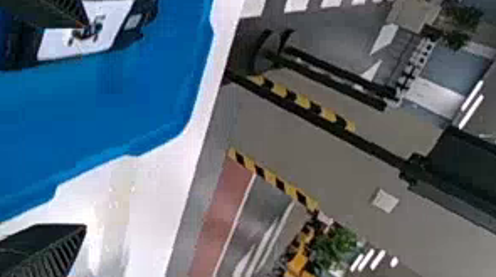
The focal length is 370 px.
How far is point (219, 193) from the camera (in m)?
3.276
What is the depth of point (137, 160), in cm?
48.8
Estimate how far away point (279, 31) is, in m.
2.634
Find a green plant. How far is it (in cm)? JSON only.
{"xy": [333, 245], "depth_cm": 1018.6}
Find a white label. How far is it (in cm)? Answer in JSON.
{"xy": [66, 42], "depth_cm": 26.0}
